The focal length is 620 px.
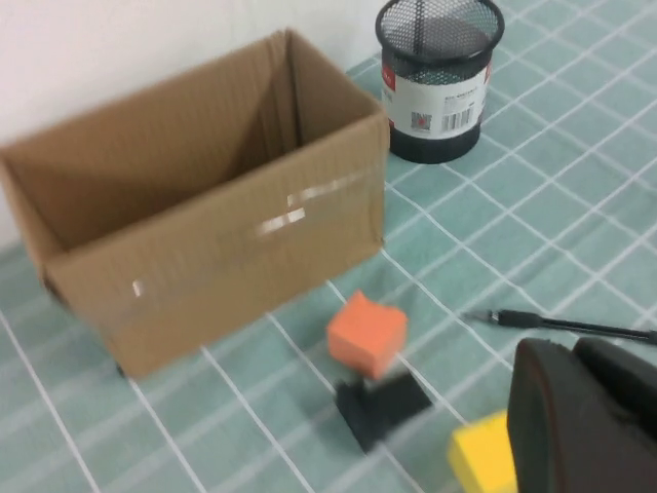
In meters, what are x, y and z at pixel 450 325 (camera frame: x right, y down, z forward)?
(0.083, 0.043, 0.413)

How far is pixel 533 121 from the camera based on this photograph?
52.3cm

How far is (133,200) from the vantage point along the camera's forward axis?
0.423 meters

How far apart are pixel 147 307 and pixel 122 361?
0.165 ft

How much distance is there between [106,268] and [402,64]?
266 mm

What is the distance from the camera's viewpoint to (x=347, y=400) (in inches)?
14.33

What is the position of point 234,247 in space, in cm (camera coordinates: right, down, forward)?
(-5.1, -0.8, 35.3)

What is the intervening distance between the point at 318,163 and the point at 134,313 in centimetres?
13.4

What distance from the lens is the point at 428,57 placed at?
0.443 meters

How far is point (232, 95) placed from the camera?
1.348 ft

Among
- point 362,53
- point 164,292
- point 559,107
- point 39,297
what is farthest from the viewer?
point 362,53

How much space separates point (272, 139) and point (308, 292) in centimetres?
11.6

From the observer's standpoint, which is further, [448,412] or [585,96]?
[585,96]

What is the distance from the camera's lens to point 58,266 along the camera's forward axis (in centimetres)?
29.8

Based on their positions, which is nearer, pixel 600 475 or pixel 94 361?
pixel 600 475

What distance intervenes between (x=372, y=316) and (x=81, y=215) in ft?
0.653

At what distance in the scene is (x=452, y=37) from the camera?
1.554 ft

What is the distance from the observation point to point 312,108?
42.7 cm

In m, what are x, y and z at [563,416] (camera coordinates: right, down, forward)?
(0.031, 0.020, 0.082)

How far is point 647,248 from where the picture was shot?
43.7cm

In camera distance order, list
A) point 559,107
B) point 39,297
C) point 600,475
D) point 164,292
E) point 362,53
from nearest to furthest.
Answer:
point 600,475 < point 164,292 < point 39,297 < point 559,107 < point 362,53

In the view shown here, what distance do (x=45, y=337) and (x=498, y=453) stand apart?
0.306 m
